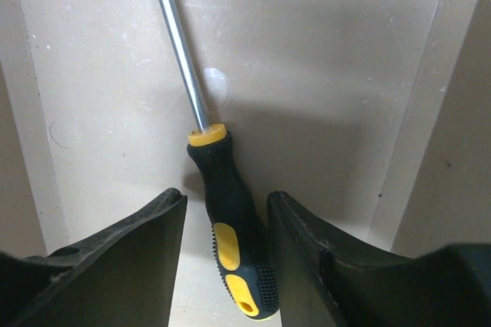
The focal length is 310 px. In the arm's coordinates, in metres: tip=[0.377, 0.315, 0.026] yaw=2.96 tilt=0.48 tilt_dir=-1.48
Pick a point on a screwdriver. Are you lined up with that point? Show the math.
Screwdriver: pixel (238, 227)
Going straight down, the gripper lands at: (224, 194)
Gap right in the picture ~ 0.009 m
Gap up in the picture ~ -0.008 m
Picture right, in the arm's axes = (cos(yaw), sin(yaw)) = (cos(2.96), sin(2.96)) = (-0.984, 0.181)
Picture up, in the arm's axes = (-sin(yaw), cos(yaw)) = (-0.181, -0.984)
Move = gap right * picture right + gap up * picture up = 0.009 * (-0.984, 0.181) + (-0.008) * (-0.181, -0.984) = (-0.007, 0.010) m
Target = tip + move = (0.377, 0.315) + (-0.007, 0.010) = (0.370, 0.325) m
Distance to move = sqrt((-0.007)**2 + 0.010**2) = 0.012 m
Lined up (within 0.02 m)? 0.012 < 0.02, so yes
